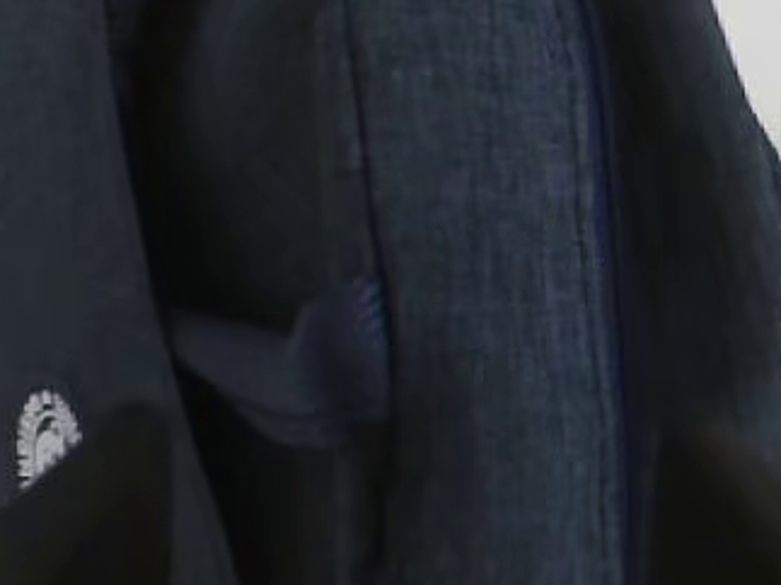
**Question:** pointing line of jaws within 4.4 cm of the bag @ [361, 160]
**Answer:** yep

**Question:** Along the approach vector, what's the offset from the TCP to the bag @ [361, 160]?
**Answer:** Looks like 5 cm.

